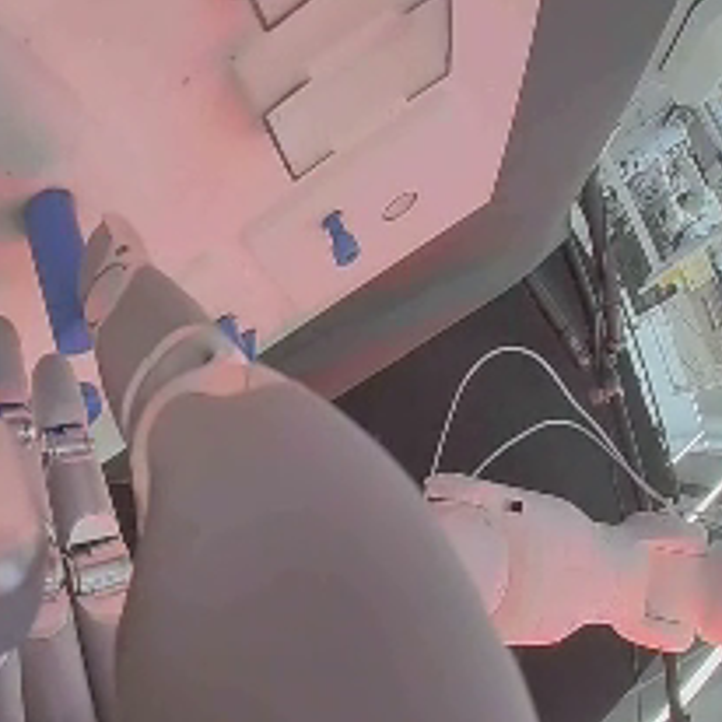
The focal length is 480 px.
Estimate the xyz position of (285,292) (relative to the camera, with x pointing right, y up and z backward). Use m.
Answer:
(-0.047, 0.035, -0.300)

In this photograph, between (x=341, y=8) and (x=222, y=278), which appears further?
(x=222, y=278)

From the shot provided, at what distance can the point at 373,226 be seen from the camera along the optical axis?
287 mm

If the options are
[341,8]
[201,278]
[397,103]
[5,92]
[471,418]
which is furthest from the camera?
[471,418]

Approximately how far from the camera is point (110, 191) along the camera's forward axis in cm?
14.4

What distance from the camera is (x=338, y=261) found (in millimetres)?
239

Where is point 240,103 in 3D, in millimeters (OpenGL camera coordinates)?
(-36, 71, -152)

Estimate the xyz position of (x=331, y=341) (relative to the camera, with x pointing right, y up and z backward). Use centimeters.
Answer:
(-2.9, 1.5, -47.0)

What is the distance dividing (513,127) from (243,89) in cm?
20.1

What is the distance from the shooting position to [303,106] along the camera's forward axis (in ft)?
0.471

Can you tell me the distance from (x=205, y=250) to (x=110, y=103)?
3.67 inches

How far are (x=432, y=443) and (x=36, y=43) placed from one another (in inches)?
29.79

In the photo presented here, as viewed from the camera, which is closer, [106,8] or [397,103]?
[106,8]

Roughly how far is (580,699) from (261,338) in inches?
43.01

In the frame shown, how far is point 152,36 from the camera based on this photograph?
0.111 metres

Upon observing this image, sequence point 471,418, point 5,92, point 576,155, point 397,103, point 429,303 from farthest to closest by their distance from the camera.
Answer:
point 471,418 → point 429,303 → point 576,155 → point 397,103 → point 5,92

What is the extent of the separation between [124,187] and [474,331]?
2.350 ft

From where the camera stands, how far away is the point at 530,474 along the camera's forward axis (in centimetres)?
80.1

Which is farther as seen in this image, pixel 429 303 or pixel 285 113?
pixel 429 303

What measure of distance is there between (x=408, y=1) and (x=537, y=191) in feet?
1.077

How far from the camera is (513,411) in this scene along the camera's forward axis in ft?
2.653

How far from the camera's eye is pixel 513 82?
244 mm

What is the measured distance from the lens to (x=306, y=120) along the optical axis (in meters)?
0.149
